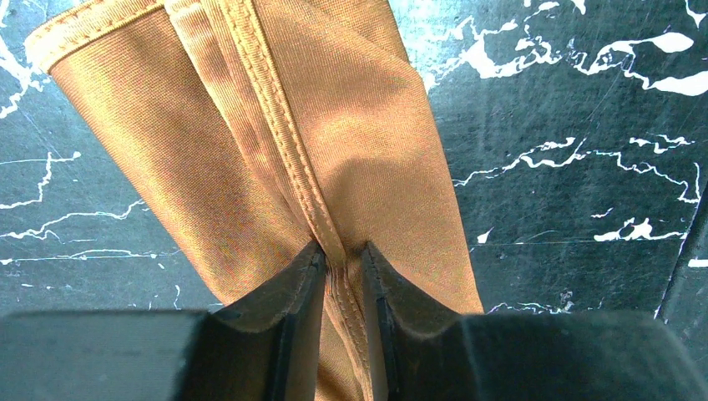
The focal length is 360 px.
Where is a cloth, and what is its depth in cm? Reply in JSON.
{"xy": [249, 100], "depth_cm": 11.2}
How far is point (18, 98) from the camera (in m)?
0.124
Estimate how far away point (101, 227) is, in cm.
14.4
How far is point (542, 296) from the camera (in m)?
0.171
